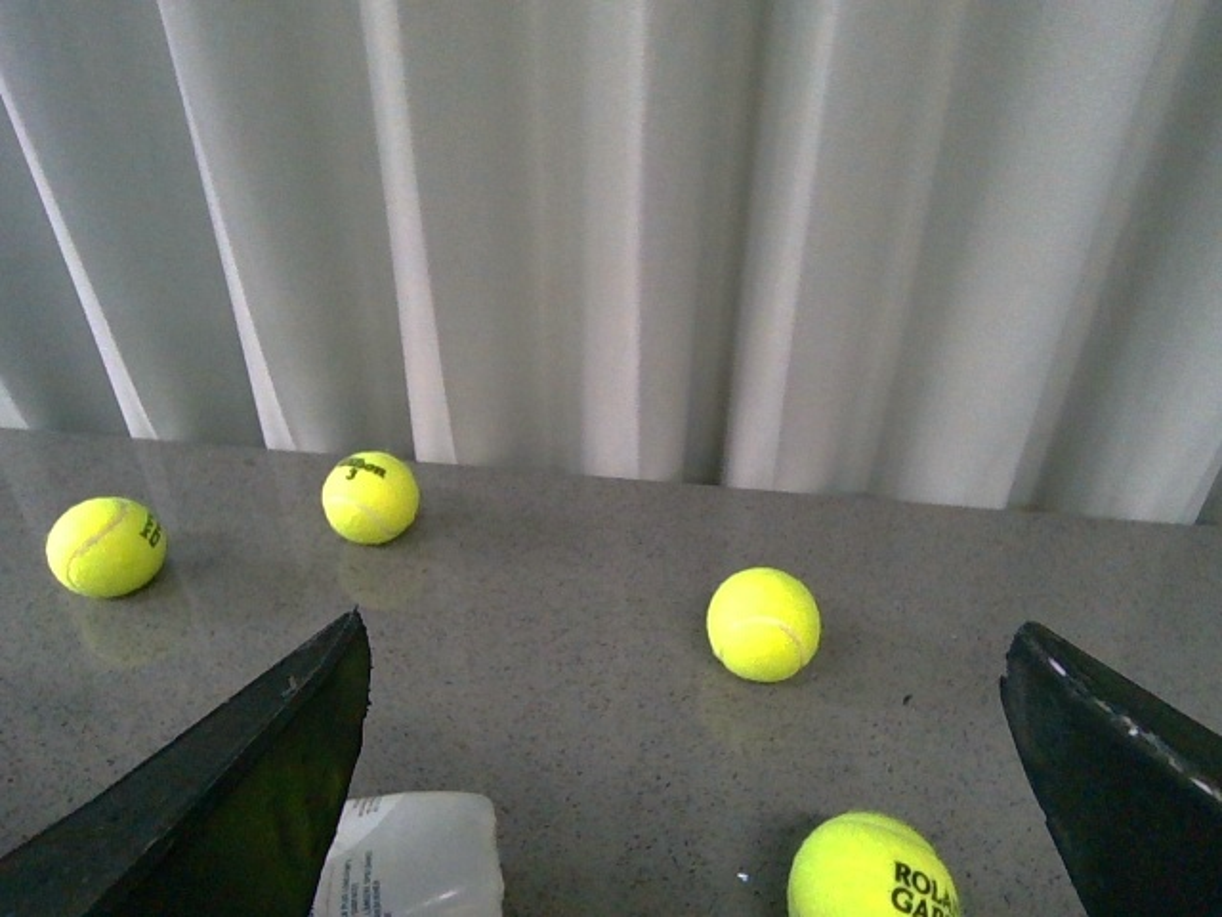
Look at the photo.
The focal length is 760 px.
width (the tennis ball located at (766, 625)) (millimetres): 66
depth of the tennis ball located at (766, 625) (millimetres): 441
